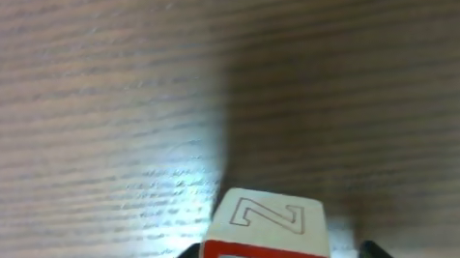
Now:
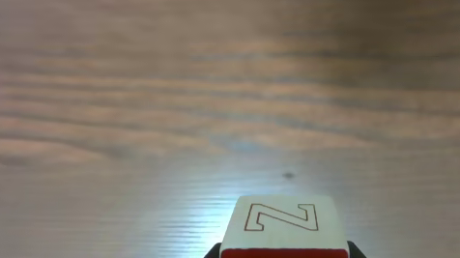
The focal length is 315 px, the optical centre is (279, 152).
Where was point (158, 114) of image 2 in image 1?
out of view
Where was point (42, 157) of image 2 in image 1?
out of view
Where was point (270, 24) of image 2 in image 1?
out of view
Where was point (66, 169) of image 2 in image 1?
out of view
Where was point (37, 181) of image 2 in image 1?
out of view
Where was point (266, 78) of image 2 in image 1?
out of view
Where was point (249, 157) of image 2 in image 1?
out of view
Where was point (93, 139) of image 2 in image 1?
out of view
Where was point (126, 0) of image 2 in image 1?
out of view
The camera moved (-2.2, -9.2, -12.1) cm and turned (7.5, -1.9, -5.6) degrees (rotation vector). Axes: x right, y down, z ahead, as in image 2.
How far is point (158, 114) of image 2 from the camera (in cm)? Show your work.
Match in image 1: out of view, so can't triangulate
Depth ~ 21.3 cm
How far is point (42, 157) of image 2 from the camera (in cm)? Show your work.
Match in image 1: out of view, so can't triangulate
Depth ~ 22.6 cm
